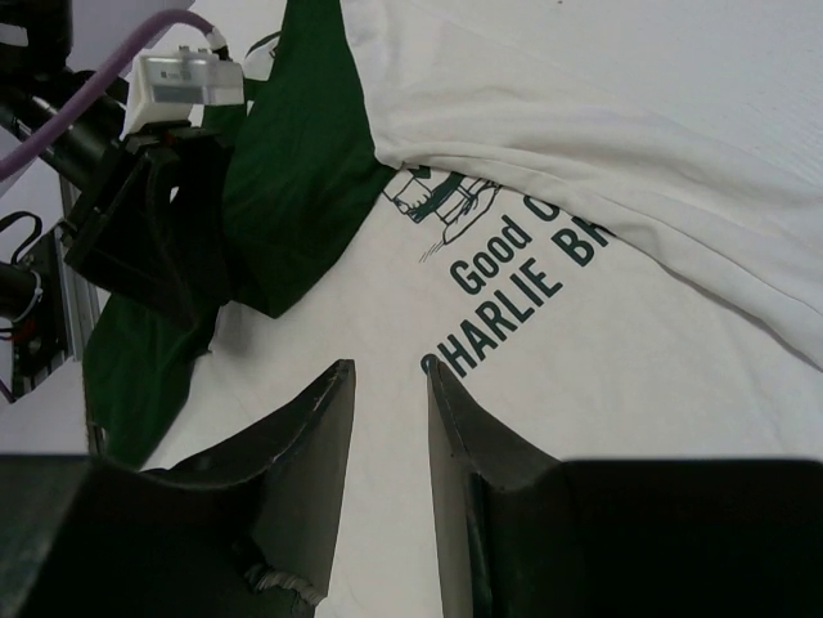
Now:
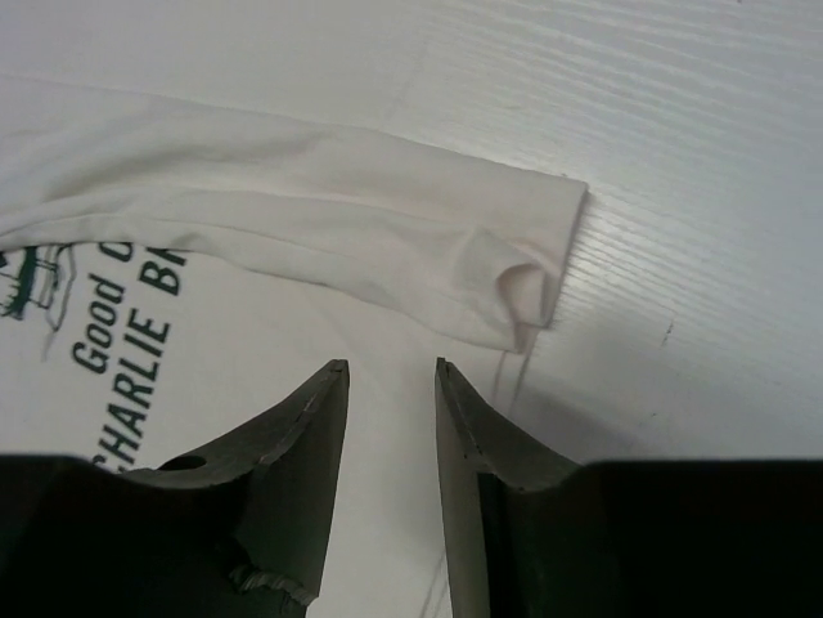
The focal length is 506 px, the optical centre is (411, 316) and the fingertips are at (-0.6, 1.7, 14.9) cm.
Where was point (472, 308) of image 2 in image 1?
out of view
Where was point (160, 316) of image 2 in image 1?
[555, 274]
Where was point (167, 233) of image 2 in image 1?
[616, 216]
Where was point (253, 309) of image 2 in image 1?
[660, 309]
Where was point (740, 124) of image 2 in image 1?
out of view
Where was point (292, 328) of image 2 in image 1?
[693, 341]
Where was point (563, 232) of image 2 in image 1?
out of view
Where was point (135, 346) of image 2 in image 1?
[517, 288]
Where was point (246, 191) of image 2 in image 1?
[717, 214]
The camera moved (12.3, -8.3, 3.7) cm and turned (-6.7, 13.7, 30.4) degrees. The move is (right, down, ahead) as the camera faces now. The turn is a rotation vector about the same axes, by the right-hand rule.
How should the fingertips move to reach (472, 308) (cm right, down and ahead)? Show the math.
Match in image 1: out of view, so can't triangulate
Depth by eye ≈ 21.1 cm
Right of the camera = (x - centre x) × depth / focal length = (472 - 411) × 21.1 / 506 = 2.5 cm
Down from the camera = (y - centre y) × depth / focal length = (308 - 316) × 21.1 / 506 = -0.3 cm
Offset = (right, down, depth) - fingertips = (2.5, -0.3, 21.1) - (-0.6, 1.7, 14.9) = (3.1, -2.0, 6.2) cm
Between the fingers? no
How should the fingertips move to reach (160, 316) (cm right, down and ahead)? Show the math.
Match in image 1: (555, 274)
Lens distortion: small
With the camera's turn undone = (555, 274) rotated by (6.7, -13.7, -30.4) degrees = (382, 182)
Disparity in x = 382 - 160 = 222 px
Pixels from centre = 382 - 411 = -29 px
Depth = (focal length × move right - pixels from centre × move ahead) / disparity = (506 × 12.3 - (-29) × 3.7) / 222 = (6223.8 - (-107.3)) / 222 = 6331.1 / 222 = 28.5 cm
Right of the camera ≈ -14.3 cm
Down from the camera ≈ 0.0 cm
Offset = (right, down, depth) - fingertips = (-14.3, 0.0, 28.5) - (-0.6, 1.7, 14.9) = (-13.7, -1.7, 13.6) cm
Between the fingers? no
